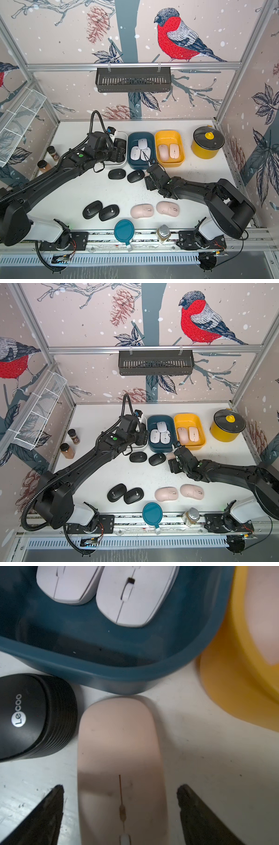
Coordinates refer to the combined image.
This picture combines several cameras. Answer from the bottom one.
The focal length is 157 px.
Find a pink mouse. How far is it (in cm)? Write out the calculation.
Location: (116, 739)
Edges: (77, 774), (163, 770)
Span in the image = sqrt((163 - 77)**2 + (774 - 770)**2) = 86 px
Real span ~ 5.5 cm
Distance = focal length * real span / span in the image = 157 * 5.5 / 86 = 10.0 cm
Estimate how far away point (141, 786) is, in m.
0.096
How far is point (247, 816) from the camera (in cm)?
11.3
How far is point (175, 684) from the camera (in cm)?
13.5
